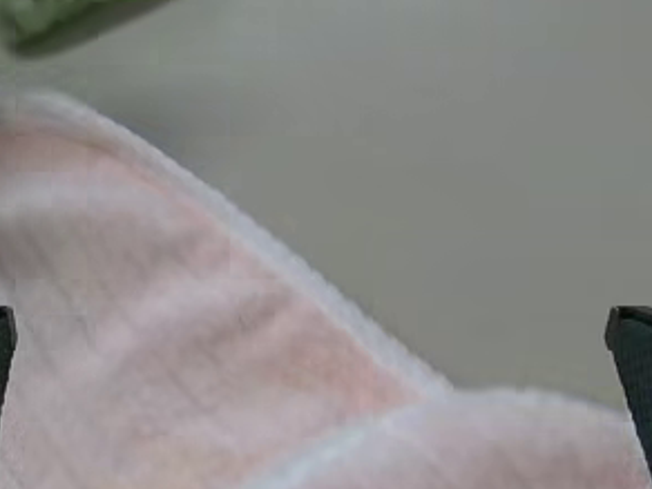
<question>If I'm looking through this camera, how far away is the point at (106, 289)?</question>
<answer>The depth is 10.5 inches.</answer>
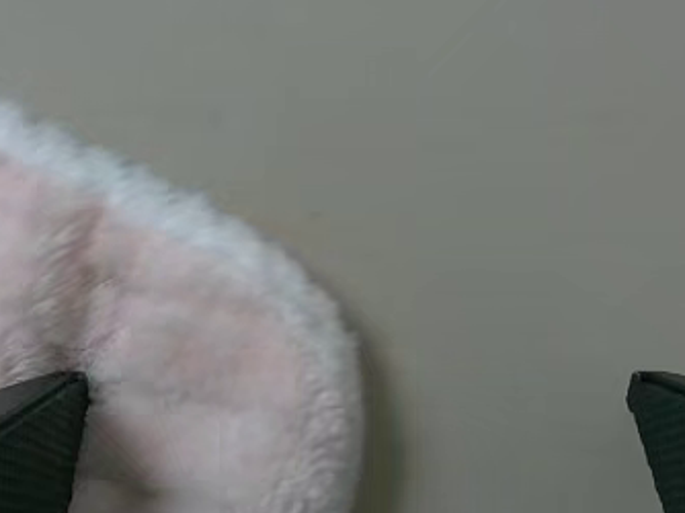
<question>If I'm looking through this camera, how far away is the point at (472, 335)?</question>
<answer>The depth is 4.2 inches.</answer>
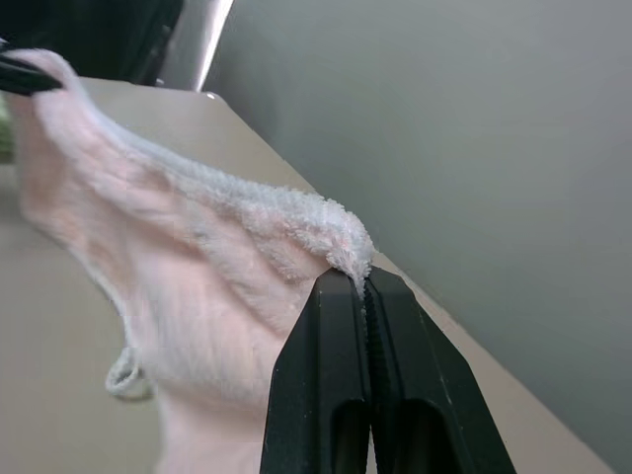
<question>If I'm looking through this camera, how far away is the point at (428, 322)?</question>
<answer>The depth is 2.9 inches.</answer>
